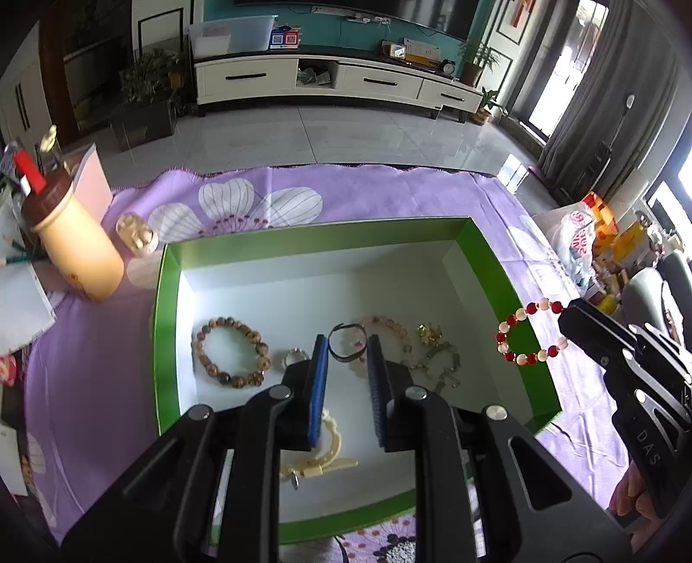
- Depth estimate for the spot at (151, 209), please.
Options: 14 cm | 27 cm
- 27 cm
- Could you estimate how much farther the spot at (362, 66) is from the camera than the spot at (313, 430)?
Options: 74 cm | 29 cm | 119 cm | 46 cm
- 119 cm
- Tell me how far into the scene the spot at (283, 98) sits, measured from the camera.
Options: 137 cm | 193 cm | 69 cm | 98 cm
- 137 cm
